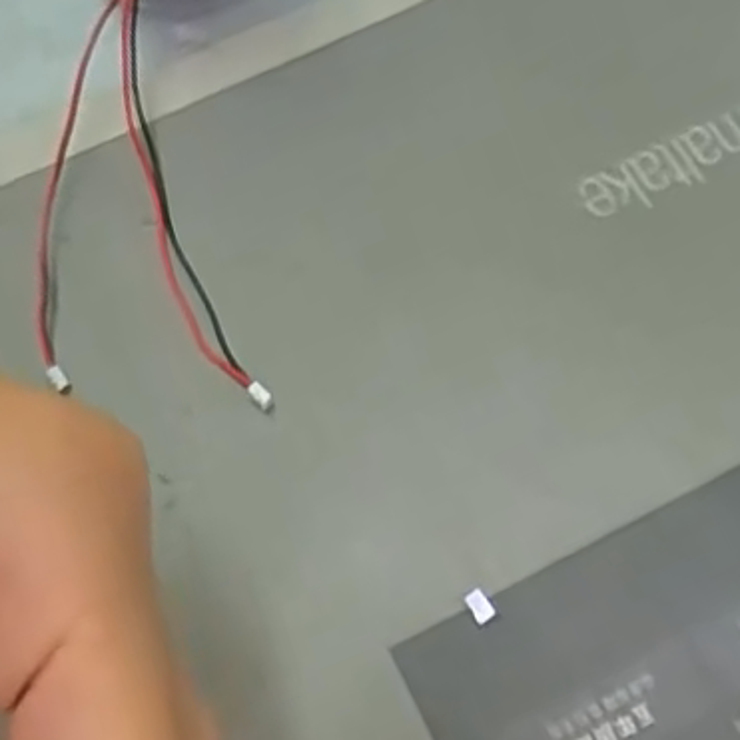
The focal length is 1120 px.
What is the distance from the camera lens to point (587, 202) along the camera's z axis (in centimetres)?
25.0

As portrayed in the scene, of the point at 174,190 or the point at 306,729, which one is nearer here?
the point at 306,729

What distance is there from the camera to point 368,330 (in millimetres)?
240

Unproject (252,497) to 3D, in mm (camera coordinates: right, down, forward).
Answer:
(-24, 25, 229)

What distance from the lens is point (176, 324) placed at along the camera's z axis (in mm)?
239

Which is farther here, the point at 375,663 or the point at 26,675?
the point at 375,663

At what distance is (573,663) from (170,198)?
127 mm

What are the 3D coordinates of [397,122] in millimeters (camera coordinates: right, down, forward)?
(6, -57, 252)

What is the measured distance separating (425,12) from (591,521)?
0.123 m

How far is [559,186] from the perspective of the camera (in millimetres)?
250

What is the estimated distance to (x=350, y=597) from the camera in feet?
0.740

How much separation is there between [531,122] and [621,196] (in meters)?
0.026

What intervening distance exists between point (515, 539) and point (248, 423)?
0.058 meters

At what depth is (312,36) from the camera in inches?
10.20

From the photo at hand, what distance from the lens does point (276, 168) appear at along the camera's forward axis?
0.249m

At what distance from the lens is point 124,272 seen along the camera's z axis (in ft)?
0.795

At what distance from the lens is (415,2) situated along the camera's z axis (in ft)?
0.862

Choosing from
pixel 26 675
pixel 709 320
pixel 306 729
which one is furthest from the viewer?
pixel 709 320

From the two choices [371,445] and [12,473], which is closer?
[12,473]

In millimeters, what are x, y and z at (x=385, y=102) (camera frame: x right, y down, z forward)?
(4, -62, 254)

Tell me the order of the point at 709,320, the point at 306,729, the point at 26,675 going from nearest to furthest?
the point at 26,675 < the point at 306,729 < the point at 709,320

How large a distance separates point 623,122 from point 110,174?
0.118 metres

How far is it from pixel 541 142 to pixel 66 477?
165 millimetres
